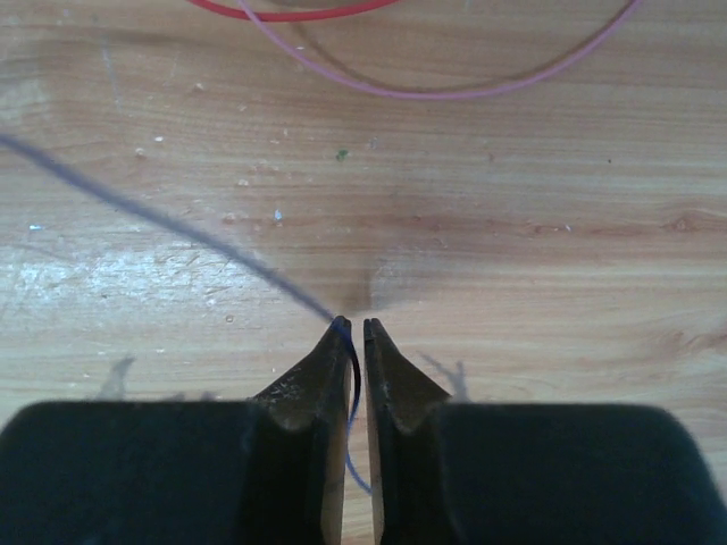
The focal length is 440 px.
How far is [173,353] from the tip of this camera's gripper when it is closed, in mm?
62

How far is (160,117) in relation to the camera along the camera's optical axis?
116 mm

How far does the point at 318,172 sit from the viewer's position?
12.9 centimetres

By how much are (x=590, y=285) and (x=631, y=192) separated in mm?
37

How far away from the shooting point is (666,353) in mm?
190

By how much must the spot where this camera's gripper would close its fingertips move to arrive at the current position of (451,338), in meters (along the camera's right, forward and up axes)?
(0.041, 0.021, -0.007)

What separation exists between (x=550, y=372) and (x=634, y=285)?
0.160 feet

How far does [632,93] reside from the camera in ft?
0.421

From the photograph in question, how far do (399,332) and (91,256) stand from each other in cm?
10.5

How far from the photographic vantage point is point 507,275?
15.7cm

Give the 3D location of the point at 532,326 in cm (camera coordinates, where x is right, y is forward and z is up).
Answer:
(6.7, 17.2, -2.2)

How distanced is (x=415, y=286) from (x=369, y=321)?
2.1 centimetres

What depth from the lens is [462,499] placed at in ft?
0.137

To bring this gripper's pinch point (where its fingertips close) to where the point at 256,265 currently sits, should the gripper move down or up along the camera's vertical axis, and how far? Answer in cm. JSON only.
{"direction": "up", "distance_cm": 2.1}

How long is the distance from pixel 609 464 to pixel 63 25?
13.4cm

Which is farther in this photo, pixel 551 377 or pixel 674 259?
pixel 551 377

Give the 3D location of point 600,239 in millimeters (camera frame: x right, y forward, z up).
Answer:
(84, 154, 11)

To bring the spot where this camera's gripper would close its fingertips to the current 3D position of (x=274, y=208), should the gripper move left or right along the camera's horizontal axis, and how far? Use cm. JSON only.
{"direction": "left", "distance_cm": 1.9}

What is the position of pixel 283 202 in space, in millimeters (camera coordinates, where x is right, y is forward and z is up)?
(-23, 133, 20)

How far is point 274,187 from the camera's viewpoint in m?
0.130

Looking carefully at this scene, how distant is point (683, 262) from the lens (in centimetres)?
16.4

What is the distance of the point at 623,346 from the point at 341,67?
0.160 meters

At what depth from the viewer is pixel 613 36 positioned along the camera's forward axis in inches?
4.70

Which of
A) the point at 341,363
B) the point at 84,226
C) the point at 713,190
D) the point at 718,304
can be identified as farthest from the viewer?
the point at 718,304

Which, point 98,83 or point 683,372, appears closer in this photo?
point 98,83

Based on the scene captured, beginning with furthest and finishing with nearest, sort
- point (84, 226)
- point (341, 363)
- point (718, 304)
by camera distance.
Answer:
point (718, 304)
point (84, 226)
point (341, 363)
